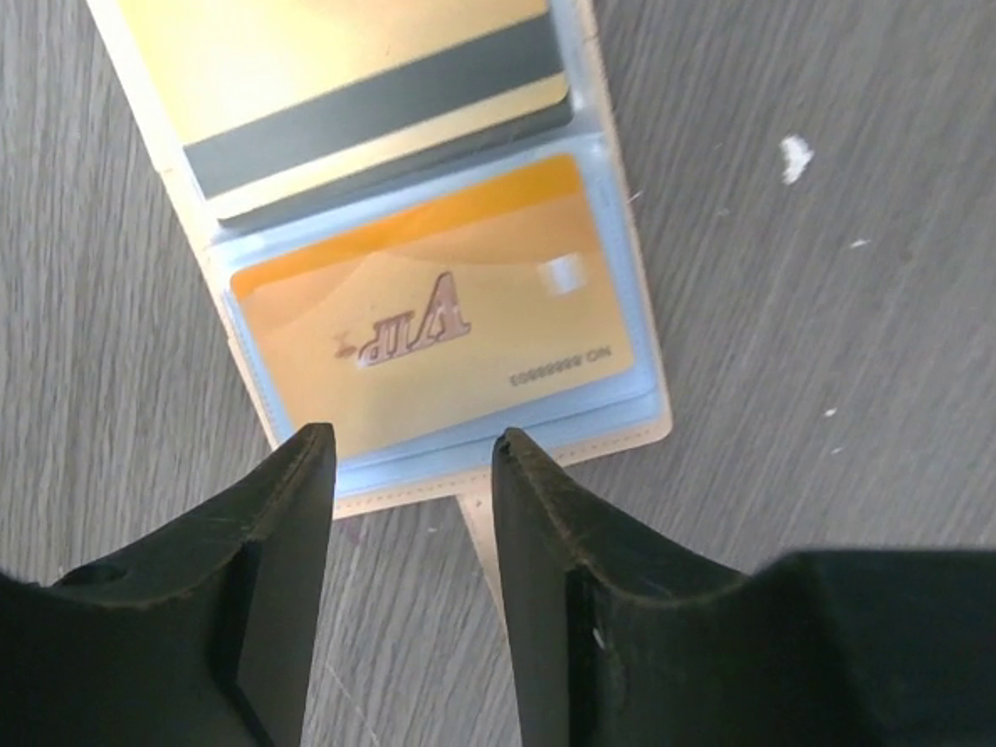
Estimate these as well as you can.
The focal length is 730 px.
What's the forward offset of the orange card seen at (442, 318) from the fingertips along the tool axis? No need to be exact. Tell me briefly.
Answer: Estimated 4 centimeters.
